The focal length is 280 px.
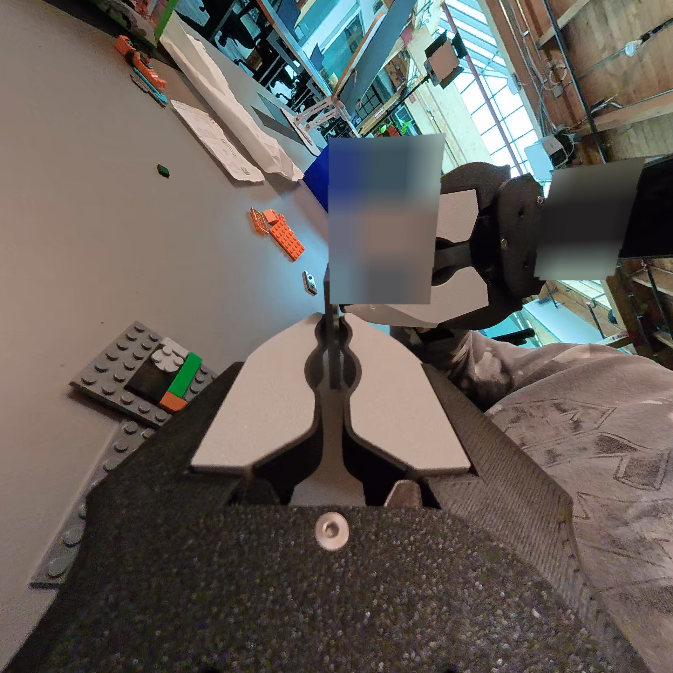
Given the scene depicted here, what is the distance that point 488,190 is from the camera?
6.33 inches

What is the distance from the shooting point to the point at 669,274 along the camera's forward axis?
3.87 metres

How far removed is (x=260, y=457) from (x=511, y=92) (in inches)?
245.75

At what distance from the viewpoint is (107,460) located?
0.371ft

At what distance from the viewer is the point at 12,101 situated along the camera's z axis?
16.2cm

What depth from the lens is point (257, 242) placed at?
314mm

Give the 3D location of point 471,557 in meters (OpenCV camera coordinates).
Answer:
(0.022, 0.036, 0.046)

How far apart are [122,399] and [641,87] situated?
5.21 meters

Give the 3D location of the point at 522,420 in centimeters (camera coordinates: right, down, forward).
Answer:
(19.8, 8.9, 30.0)

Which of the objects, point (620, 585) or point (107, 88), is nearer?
point (620, 585)

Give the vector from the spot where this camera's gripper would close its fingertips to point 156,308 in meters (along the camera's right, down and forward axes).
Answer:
(-0.108, -0.008, 0.026)

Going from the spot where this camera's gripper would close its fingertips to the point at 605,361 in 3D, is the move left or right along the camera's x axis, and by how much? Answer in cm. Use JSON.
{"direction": "right", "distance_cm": 29.1}

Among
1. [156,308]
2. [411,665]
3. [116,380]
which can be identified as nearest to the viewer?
[411,665]

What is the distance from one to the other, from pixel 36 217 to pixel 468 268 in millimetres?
227

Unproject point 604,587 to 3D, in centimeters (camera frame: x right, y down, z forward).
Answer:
(17.1, 16.0, 17.9)

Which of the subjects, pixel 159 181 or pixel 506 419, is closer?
pixel 159 181

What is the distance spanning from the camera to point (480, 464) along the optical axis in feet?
0.21

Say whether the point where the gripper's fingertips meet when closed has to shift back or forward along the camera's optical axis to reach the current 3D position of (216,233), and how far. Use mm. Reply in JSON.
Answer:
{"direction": "forward", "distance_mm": 114}

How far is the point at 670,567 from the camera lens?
171 mm

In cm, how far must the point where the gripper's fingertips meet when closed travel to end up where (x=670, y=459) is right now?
28.5

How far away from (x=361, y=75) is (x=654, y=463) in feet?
3.79

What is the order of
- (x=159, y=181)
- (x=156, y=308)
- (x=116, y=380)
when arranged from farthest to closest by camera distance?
(x=159, y=181) → (x=156, y=308) → (x=116, y=380)

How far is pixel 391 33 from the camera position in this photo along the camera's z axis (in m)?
0.89

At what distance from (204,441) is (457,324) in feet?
0.47

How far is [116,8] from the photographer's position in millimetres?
292

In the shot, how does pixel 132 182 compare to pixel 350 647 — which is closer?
pixel 350 647

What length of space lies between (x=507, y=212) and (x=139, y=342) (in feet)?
0.71
